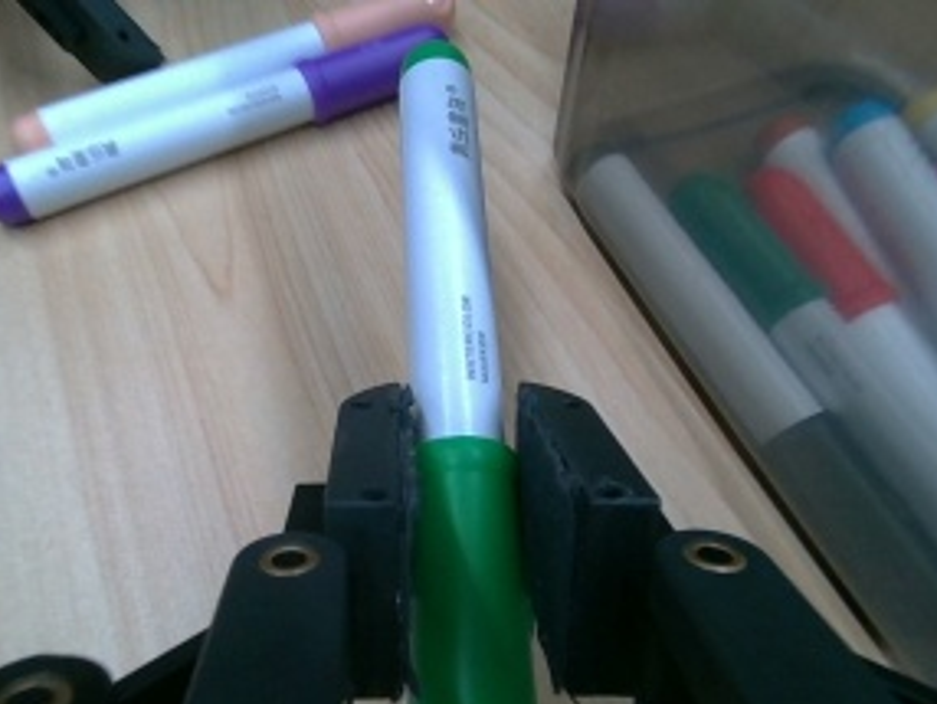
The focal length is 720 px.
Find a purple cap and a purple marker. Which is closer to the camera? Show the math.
Purple cap: pixel (352, 73), depth: about 19.8 cm
Purple marker: pixel (63, 175), depth: about 17.8 cm
Depths: 17.8 < 19.8
Closer: purple marker
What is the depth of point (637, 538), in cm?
7.5
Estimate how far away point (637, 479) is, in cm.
7.8
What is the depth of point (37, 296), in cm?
17.7
